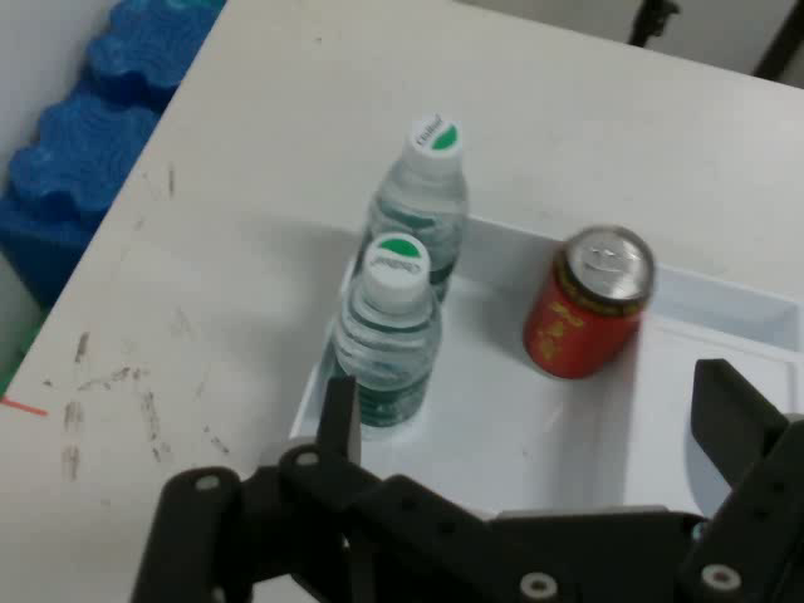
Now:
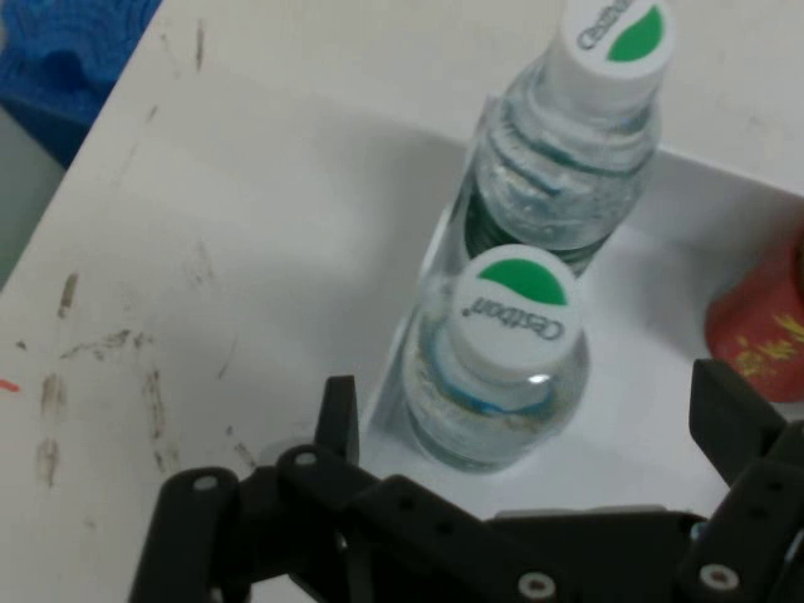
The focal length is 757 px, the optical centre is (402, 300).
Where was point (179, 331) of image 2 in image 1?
[166, 365]
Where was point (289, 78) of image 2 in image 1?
[236, 199]
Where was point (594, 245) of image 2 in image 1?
[444, 271]
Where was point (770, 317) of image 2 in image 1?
[550, 309]
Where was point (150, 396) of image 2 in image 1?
[147, 410]
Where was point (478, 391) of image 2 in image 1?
[381, 319]
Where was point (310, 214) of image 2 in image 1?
[257, 284]
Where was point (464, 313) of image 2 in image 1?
[371, 264]
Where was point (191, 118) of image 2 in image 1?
[167, 227]
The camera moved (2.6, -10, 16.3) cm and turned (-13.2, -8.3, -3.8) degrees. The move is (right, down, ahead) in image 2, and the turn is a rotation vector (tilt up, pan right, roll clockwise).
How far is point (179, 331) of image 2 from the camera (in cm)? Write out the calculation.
Match in image 1: (166, 365)
Lens distortion: small
With the camera's turn undone = (166, 365) rotated by (13.2, 8.3, 3.8) degrees = (283, 178)
Shift in y = 178 - 331 = -153 px
Pixels from centre = 178 - 300 = -122 px
Depth = (focal length · move down - pixels from centre · move ahead) / shift = (757 · (-10) - (-122) · 16.3) / (-153) = (-7570 - (-1988.6)) / (-153) = -5581.4 / (-153) = 36.5 cm
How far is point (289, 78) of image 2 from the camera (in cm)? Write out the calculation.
Match in image 1: (236, 199)
Lens distortion: small
With the camera's turn undone = (236, 199) rotated by (13.2, 8.3, 3.8) degrees = (355, 9)
Shift in y = 9 - 78 = -69 px
Pixels from centre = 9 - 300 = -291 px
Depth = (focal length · move down - pixels from centre · move ahead) / shift = (757 · (-10) - (-291) · 16.3) / (-69) = (-7570 - (-4743.3)) / (-69) = -2826.7 / (-69) = 41.0 cm
